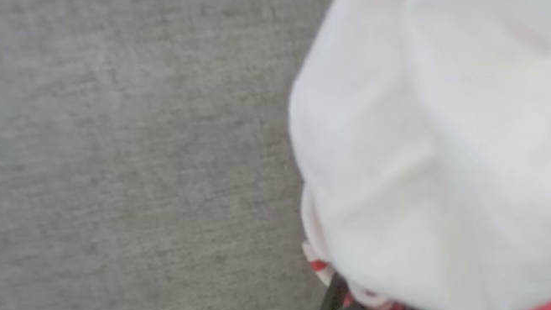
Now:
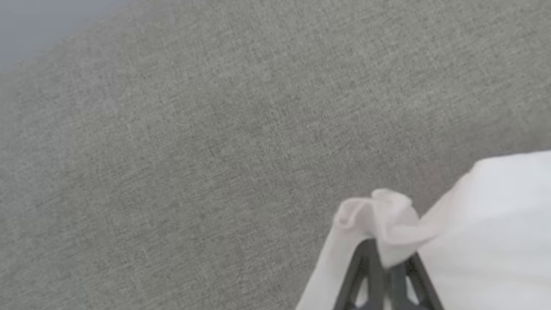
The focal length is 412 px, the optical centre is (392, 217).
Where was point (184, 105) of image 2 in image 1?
out of view
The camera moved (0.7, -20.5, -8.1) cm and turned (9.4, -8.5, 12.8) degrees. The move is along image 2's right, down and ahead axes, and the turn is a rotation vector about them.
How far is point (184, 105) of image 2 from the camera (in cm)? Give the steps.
Same point in image 1: out of view, so can't triangulate
Depth ~ 19.0 cm
